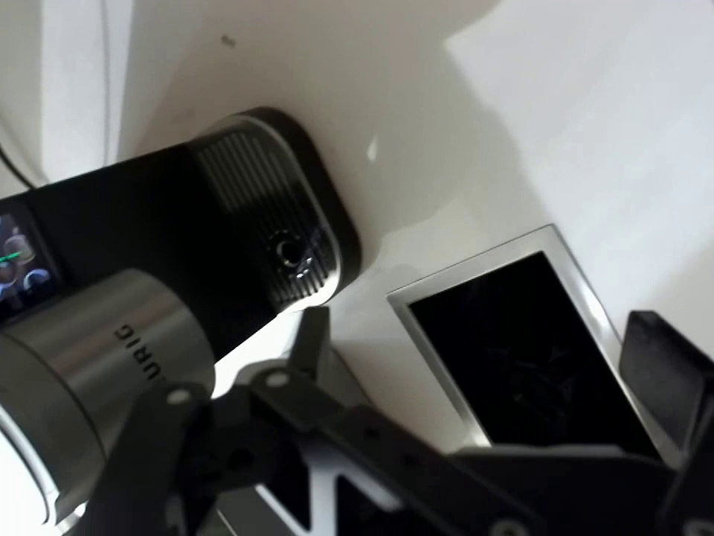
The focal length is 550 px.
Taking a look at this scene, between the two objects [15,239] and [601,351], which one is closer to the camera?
[15,239]

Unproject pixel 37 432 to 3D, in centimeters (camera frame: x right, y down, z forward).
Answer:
(-16.5, 8.5, 28.7)

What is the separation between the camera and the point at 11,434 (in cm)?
28.4

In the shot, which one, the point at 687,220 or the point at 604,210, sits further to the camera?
the point at 604,210

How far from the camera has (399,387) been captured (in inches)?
23.17

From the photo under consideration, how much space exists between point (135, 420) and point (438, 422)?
51.4cm

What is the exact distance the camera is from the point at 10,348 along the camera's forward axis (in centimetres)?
30.8

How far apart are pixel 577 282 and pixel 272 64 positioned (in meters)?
0.327

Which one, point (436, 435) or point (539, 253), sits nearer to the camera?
point (539, 253)

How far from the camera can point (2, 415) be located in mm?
283

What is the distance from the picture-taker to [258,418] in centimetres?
11.0

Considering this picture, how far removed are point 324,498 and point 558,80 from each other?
1.179 ft

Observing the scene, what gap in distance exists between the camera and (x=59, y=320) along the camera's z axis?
33.0 centimetres

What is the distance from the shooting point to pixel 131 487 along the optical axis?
0.085m

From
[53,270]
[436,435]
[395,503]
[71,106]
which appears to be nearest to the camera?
[395,503]

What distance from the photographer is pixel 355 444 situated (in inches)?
3.45

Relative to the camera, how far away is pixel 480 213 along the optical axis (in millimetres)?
452

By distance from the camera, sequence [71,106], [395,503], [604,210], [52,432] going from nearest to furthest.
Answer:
[395,503] → [52,432] → [604,210] → [71,106]

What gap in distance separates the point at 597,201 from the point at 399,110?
0.172m

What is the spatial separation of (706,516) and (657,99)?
34.8cm

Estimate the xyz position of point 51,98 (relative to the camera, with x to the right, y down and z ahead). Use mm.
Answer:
(-383, -213, 698)

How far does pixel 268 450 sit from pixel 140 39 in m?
0.570

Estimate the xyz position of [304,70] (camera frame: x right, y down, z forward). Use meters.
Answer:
(-0.046, -0.174, 0.484)
